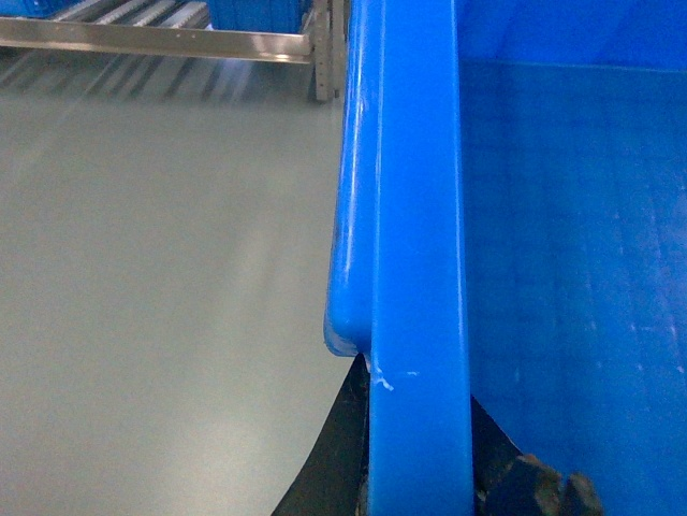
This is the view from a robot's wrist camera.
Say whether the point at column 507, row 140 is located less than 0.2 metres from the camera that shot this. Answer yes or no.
no

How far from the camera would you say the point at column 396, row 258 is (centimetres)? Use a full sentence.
The distance from the camera to the point at column 396, row 258 is 6.7 centimetres.

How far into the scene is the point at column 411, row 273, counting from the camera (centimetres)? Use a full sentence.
Seen from the camera, the point at column 411, row 273 lies at a depth of 6.7 centimetres.

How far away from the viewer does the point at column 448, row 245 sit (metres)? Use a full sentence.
The point at column 448, row 245 appears at a camera distance of 0.068 metres.

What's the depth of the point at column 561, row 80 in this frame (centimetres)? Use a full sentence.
From the viewpoint of this photo, the point at column 561, row 80 is 26.9 centimetres away.

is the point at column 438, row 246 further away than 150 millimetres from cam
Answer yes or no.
no

